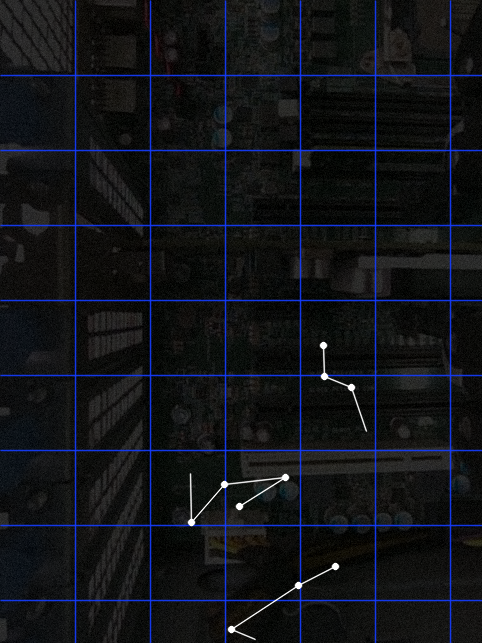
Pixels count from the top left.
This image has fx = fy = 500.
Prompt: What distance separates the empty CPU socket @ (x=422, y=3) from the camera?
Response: about 209 mm

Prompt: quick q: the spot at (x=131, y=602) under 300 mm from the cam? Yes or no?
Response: yes

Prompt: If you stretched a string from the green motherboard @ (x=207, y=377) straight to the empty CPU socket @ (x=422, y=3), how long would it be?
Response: about 189 mm

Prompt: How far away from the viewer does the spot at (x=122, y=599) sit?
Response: about 154 mm

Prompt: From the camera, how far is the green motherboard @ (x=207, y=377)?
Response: about 211 mm

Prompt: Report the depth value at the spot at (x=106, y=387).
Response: about 133 mm

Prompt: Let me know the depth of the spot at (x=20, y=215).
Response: about 97 mm

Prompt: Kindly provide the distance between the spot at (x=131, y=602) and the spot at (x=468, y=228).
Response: about 193 mm

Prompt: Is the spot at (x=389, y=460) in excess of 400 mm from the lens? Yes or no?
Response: no

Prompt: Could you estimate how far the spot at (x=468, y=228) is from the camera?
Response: about 213 mm

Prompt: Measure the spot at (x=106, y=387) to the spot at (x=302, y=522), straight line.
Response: about 120 mm

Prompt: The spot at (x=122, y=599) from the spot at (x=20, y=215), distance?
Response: about 117 mm

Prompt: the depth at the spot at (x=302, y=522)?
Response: about 213 mm

